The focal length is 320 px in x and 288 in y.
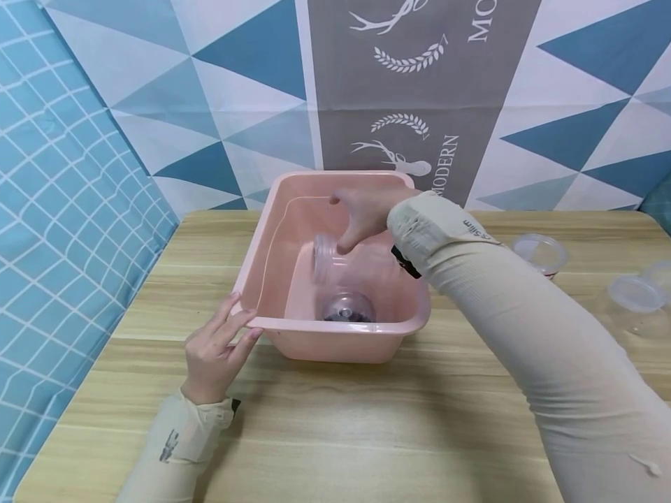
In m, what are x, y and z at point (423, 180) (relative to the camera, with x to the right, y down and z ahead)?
(0.175, -0.158, 0.650)

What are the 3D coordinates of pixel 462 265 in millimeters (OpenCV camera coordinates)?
(97, 12, 248)

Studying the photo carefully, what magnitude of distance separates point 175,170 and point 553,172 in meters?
0.753

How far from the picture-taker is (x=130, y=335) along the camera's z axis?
53.5 cm

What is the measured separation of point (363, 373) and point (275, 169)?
458mm

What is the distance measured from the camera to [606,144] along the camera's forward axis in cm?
56.4

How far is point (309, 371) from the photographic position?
48.2 cm

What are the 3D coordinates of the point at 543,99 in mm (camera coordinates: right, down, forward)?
(326, -265, 511)

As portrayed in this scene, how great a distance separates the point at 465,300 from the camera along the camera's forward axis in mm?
243

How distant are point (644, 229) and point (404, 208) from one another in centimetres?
66.3

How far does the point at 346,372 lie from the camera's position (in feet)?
1.570

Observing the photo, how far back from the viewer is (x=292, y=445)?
1.363ft

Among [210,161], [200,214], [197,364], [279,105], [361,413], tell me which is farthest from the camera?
[200,214]

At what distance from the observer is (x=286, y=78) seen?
1.675 feet

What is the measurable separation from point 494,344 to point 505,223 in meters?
0.532

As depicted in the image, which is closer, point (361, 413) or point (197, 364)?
point (197, 364)

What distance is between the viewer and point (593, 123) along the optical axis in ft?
1.774

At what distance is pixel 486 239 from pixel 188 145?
586mm

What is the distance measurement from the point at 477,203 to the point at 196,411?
2.125 feet

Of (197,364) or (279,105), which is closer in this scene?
(197,364)

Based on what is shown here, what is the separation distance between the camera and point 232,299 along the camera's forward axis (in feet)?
1.195

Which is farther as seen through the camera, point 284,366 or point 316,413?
point 284,366

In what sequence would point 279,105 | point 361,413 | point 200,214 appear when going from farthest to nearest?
point 200,214 → point 279,105 → point 361,413
